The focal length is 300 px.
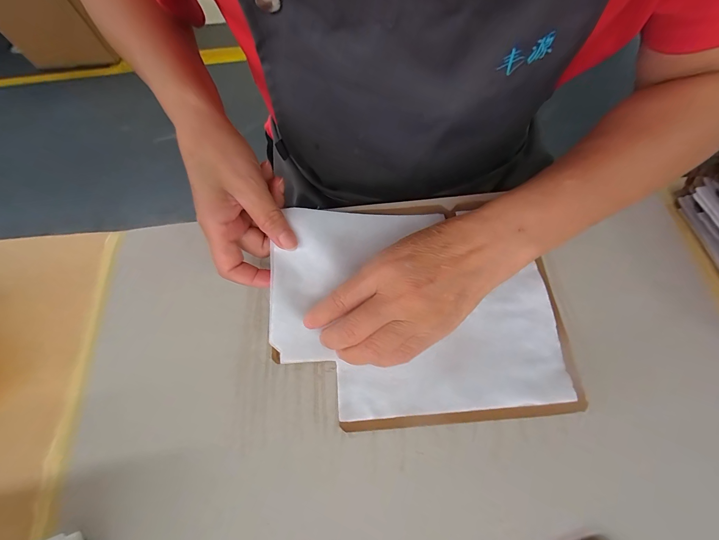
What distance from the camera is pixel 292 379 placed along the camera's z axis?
0.250 meters

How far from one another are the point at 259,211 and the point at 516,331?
0.230 m

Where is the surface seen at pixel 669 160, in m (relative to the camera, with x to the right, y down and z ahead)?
(0.218, -0.077, 0.214)

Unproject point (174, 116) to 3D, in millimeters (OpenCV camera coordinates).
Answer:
(-144, -119, 236)

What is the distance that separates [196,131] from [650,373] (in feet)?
1.590

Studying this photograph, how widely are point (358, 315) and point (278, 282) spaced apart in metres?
0.089

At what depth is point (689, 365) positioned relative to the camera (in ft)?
0.942

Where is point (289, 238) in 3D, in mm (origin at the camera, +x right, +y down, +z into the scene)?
(-59, -26, 256)

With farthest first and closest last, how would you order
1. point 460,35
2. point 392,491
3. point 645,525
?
point 645,525, point 392,491, point 460,35

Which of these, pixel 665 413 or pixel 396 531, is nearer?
pixel 396 531

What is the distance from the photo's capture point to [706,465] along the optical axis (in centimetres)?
26.4

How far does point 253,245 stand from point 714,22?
1.137 feet

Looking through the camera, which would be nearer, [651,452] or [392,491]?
[392,491]

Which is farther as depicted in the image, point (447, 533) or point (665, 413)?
point (665, 413)

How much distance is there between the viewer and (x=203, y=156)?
225 millimetres

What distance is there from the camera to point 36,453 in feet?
0.768

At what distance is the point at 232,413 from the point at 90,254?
0.215 meters

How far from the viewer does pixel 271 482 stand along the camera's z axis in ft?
0.730

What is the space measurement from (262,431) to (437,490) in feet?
0.446

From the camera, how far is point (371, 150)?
0.933ft

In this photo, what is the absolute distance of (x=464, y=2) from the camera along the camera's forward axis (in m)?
0.176

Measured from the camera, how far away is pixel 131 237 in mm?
309

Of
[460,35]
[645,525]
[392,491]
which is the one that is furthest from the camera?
[645,525]
